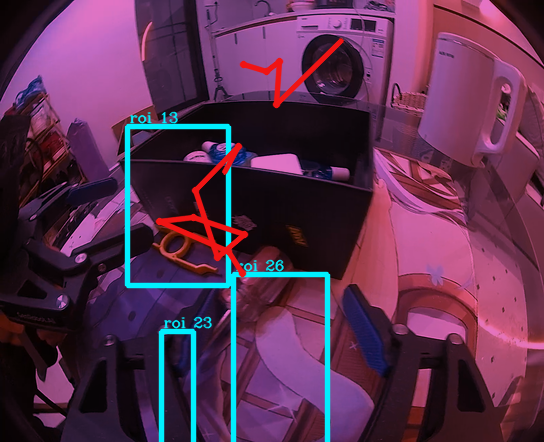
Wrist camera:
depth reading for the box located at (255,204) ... 104 mm
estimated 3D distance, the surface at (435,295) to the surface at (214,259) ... 166 mm
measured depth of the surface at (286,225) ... 109 mm
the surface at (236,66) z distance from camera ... 1471 mm
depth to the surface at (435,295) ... 117 mm
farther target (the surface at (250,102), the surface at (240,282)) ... the surface at (250,102)
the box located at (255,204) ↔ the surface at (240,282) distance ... 42 mm
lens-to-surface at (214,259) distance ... 147 mm
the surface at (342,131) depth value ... 163 mm
